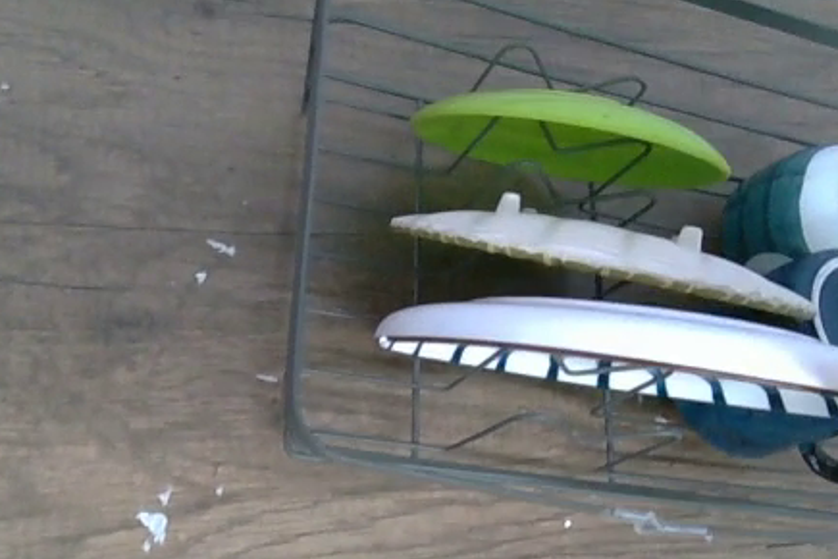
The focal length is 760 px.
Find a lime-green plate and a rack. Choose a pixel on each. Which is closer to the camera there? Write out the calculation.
Lime-green plate: at (517, 126), depth ~ 33.9 cm
Rack: at (401, 39), depth ~ 44.9 cm
Comparison: 33.9 < 44.9
Answer: lime-green plate
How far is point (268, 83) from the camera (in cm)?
41.5
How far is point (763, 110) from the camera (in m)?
0.52
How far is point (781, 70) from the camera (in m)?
0.53
